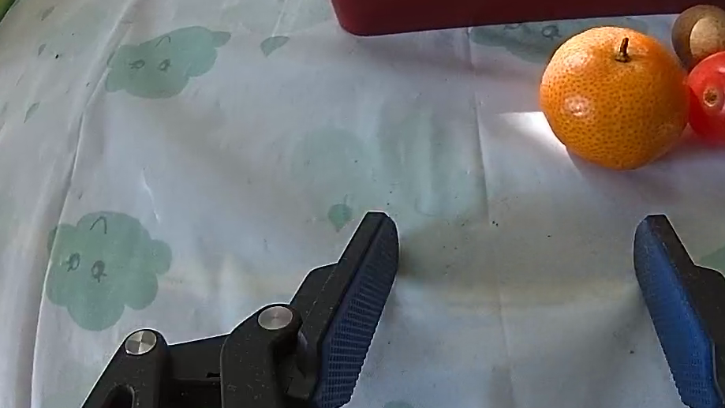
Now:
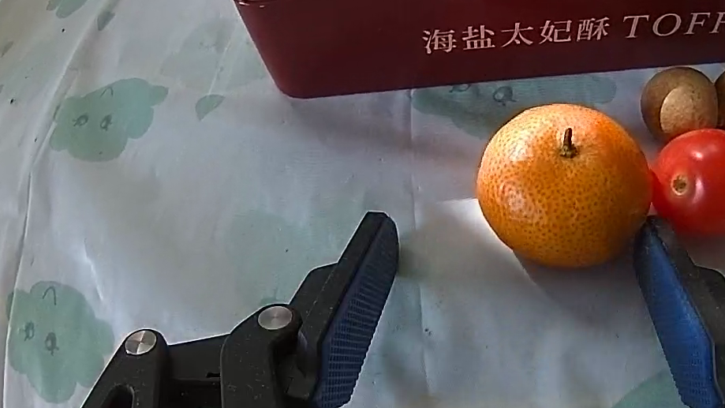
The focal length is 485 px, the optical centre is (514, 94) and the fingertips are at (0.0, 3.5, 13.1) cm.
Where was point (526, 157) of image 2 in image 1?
[588, 62]
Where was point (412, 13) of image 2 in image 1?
out of view
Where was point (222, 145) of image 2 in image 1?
[288, 76]
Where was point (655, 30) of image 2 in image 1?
out of view
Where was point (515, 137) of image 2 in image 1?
[576, 49]
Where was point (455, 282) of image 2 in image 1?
[517, 180]
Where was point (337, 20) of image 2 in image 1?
out of view
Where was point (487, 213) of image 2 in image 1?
[548, 113]
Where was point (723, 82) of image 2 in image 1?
out of view
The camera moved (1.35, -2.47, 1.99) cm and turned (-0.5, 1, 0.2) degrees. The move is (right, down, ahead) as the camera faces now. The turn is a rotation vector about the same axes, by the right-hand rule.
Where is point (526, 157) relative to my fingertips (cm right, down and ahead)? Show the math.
Match in image 1: (588, 62)
Lens distortion: small
Without the rotation = (588, 62) rotated by (0.5, -1, -0.2) degrees = (579, 58)
Shift in y = 58 − 157 = -99 px
Pixels from centre = 58 − 94 = -36 px
Depth = (focal length × move down − pixels from centre × move ahead) ÷ shift = (485 × (-2.47) − (-36) × 1.99) ÷ (-99) = (-1197.95 − (-71.64)) ÷ (-99) = -1126.31 ÷ (-99) = 11.4 cm
Right of the camera = (x − centre x) × depth ÷ focal length = (526 − 514) × 11.4 ÷ 485 = 0.3 cm
Down from the camera = (y − centre y) × depth ÷ focal length = (157 − 94) × 11.4 ÷ 485 = 1.5 cm
Offset = (right, down, depth) − fingertips = (0.3, 1.5, 11.4) − (0.0, 3.5, 13.1) = (0.3, -2.0, -1.7) cm
Would closing now pinch that exact spot? no
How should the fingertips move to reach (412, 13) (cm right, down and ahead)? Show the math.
Match in image 1: out of view, so can't triangulate
Depth by eye ≈ 13.4 cm
Right of the camera = (x − centre x) × depth ÷ focal length = (412 − 514) × 13.4 ÷ 485 = -2.8 cm
Down from the camera = (y − centre y) × depth ÷ focal length = (13 − 94) × 13.4 ÷ 485 = -2.2 cm
Offset = (right, down, depth) − fingertips = (-2.8, -2.2, 13.4) − (0.0, 3.5, 13.1) = (-2.8, -5.7, 0.3) cm
Would closing now pinch that exact spot? no
